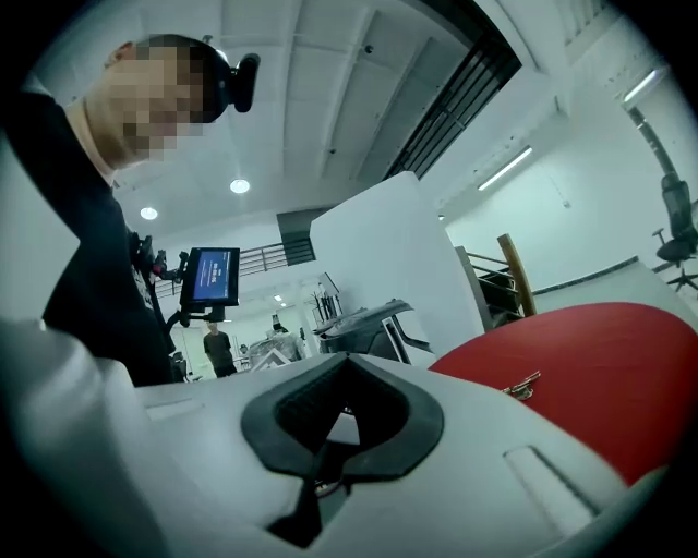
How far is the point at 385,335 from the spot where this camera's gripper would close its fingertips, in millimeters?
970

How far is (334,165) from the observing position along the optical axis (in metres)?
4.594

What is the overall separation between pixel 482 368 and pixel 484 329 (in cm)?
78.7

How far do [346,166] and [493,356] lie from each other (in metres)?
5.788

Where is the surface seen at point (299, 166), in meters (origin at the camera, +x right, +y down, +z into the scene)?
(-1.488, -3.204, 4.208)

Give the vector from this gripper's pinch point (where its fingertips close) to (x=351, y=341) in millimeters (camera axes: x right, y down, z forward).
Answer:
(17, 346, 836)

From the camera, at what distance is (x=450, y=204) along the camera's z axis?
3.532m

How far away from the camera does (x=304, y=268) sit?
4.227 meters

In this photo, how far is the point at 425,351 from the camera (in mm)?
1064

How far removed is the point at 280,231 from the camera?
4.564 metres

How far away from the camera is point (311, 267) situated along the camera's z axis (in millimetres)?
4277

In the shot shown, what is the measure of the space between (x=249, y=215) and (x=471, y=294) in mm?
5653

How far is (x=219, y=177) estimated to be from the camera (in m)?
3.279

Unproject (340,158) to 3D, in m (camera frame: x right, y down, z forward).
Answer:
(-0.285, -3.589, 4.441)

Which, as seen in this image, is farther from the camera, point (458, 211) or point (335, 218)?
point (458, 211)

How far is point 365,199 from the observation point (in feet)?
5.839

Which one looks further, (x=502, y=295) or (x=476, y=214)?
(x=476, y=214)

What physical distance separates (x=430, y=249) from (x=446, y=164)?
242.2cm

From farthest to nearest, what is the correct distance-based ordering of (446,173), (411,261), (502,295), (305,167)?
(305,167) > (446,173) > (502,295) > (411,261)

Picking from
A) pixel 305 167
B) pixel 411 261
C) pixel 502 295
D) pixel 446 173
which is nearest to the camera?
pixel 411 261

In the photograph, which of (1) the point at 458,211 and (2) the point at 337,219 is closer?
(2) the point at 337,219

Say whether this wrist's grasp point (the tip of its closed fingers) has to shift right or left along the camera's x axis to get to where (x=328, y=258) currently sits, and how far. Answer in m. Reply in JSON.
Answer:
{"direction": "left", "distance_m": 0.344}

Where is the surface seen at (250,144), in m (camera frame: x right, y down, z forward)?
(-2.405, -3.157, 2.980)

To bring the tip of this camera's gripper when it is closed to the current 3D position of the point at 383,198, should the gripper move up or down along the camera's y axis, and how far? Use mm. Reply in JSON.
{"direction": "up", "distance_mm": 824}

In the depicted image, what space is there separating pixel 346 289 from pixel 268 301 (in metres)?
2.958

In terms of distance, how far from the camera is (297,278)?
4114 mm

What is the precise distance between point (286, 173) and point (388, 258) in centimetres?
449.7
